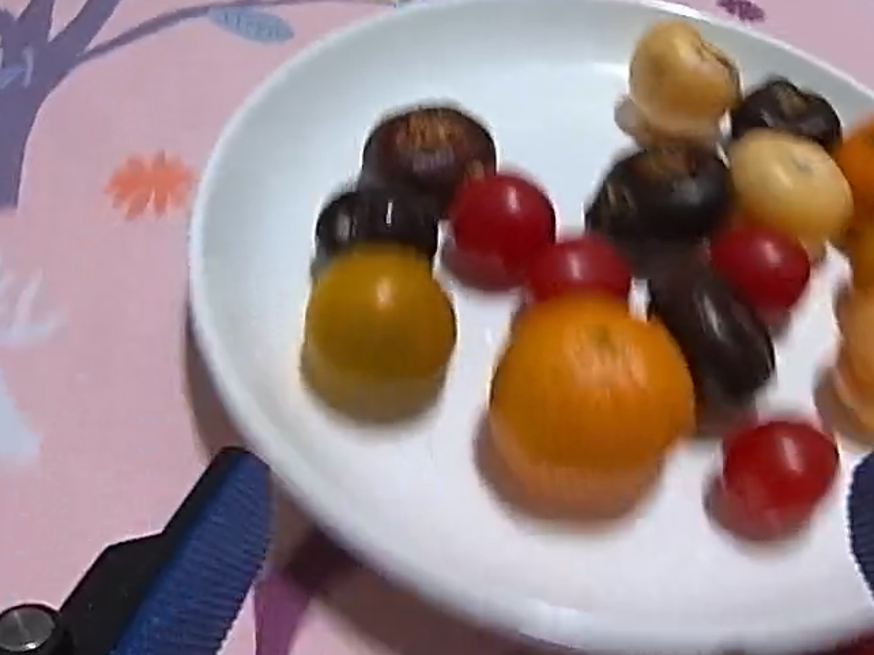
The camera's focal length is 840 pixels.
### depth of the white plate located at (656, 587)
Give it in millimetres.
182mm.

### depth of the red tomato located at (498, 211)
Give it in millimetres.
232mm.

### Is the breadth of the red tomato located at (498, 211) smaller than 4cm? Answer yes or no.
Yes.

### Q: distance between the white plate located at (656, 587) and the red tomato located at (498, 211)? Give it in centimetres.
10.9cm.

